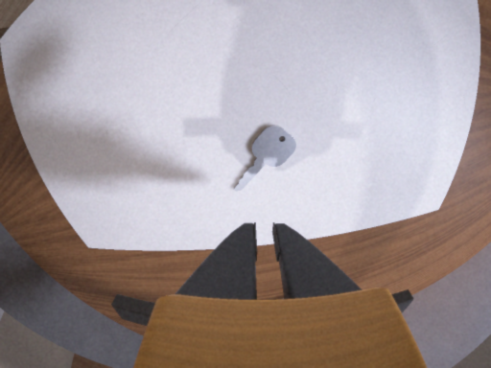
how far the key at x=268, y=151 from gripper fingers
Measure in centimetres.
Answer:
4.7
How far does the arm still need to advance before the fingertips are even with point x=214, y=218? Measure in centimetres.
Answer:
4.7
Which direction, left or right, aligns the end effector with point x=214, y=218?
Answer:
left
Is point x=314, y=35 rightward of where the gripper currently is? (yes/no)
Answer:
Yes
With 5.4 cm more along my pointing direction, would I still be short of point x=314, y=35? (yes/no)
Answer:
No
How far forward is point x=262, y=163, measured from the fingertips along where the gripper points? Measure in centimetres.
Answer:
3.5
